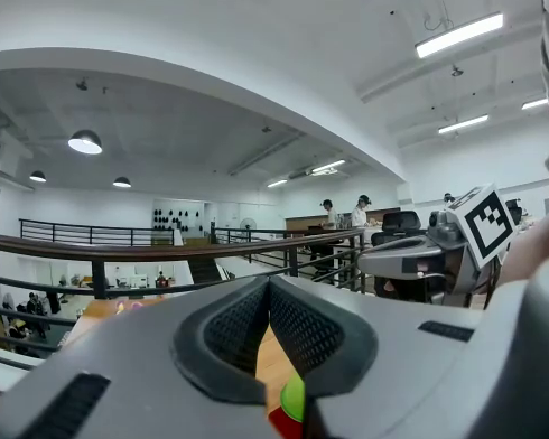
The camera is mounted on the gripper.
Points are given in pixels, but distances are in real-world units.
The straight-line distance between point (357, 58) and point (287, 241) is 2.9 meters.
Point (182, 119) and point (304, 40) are 2.7 meters apart.
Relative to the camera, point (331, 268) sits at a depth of 2.6 meters.
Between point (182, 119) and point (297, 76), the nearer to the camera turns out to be point (297, 76).
